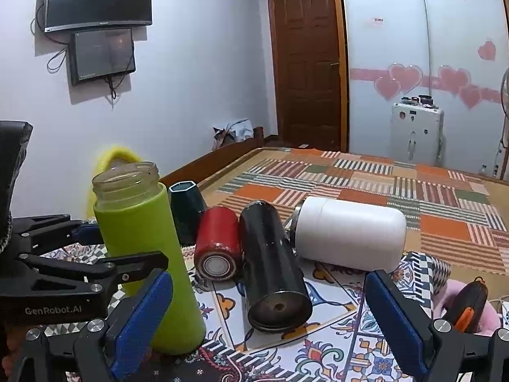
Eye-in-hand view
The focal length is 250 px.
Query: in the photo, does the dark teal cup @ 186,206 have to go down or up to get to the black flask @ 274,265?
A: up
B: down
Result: B
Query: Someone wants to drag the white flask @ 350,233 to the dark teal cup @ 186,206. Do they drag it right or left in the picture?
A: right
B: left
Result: B
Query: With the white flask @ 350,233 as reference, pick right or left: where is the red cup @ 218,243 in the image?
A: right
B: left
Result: B
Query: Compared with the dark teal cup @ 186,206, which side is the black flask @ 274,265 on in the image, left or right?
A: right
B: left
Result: A
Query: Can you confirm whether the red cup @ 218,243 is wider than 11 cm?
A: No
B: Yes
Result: A
